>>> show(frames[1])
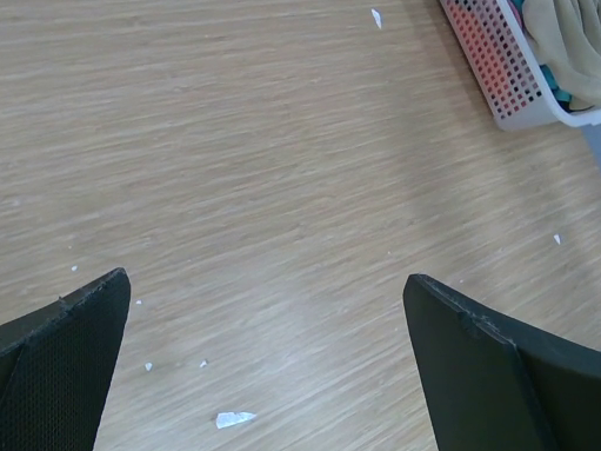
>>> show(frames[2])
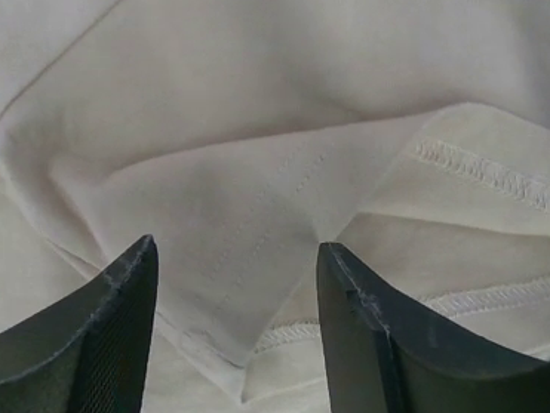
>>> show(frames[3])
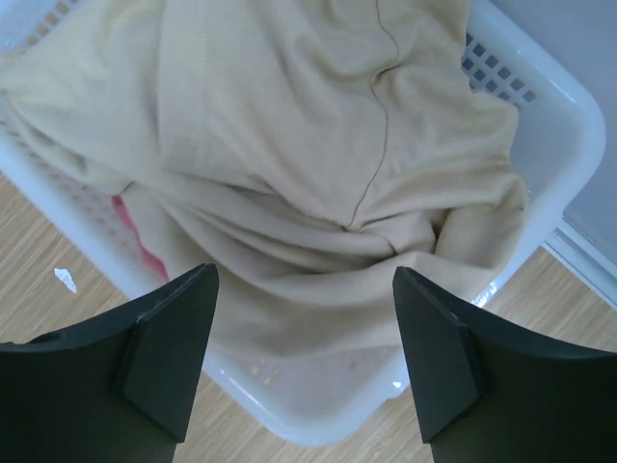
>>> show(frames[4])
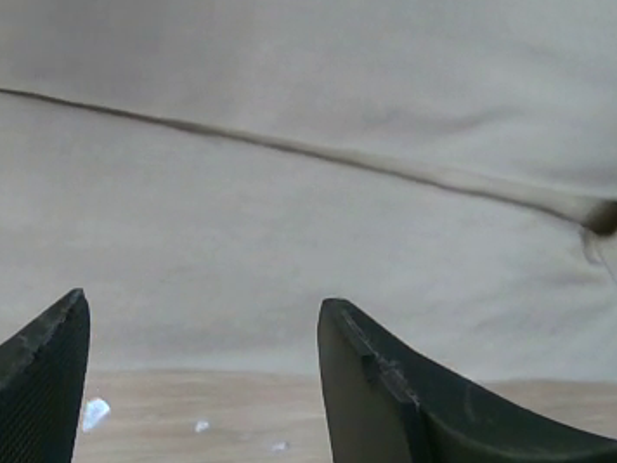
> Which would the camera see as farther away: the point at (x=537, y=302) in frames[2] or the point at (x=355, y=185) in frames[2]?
the point at (x=537, y=302) in frames[2]
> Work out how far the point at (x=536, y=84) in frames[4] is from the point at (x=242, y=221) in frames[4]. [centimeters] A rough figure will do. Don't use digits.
eleven centimetres
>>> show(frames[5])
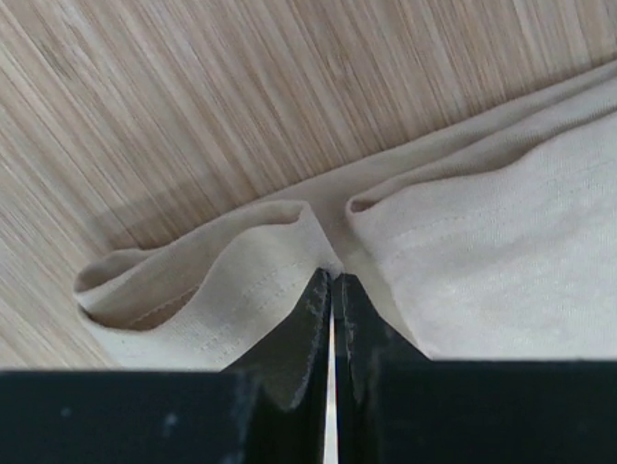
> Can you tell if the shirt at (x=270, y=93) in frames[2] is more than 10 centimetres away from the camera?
yes
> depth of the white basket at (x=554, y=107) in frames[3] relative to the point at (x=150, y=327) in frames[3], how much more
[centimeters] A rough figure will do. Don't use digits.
thirteen centimetres
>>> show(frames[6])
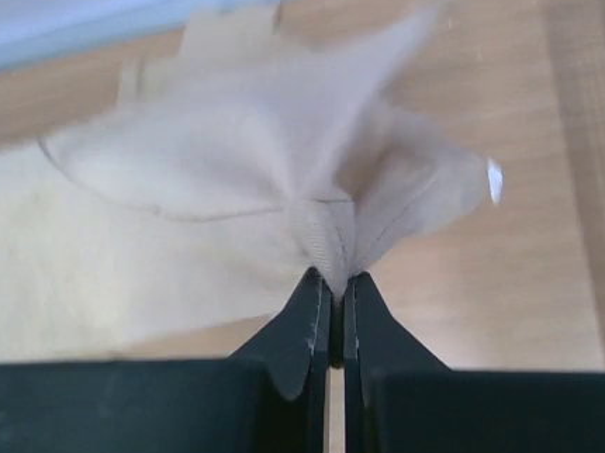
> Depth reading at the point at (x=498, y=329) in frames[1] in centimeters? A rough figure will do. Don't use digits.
ten centimetres
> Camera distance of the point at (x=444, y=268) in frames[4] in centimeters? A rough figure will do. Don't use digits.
twenty-eight centimetres
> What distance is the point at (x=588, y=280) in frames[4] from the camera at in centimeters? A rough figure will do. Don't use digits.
thirty-three centimetres
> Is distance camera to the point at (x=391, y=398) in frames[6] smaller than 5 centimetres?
yes
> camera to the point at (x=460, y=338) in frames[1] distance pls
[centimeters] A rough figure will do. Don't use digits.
eleven centimetres
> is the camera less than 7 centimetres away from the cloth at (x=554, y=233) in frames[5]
no
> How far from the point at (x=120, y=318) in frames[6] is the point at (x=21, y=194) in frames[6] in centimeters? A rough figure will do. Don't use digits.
fourteen centimetres
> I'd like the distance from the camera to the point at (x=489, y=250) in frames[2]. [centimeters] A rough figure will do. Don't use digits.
nineteen centimetres
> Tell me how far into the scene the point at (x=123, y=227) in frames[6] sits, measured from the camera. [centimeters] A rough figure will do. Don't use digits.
forty-six centimetres
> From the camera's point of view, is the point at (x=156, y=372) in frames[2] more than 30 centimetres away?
no
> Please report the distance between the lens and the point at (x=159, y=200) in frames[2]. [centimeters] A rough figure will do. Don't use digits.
sixteen centimetres
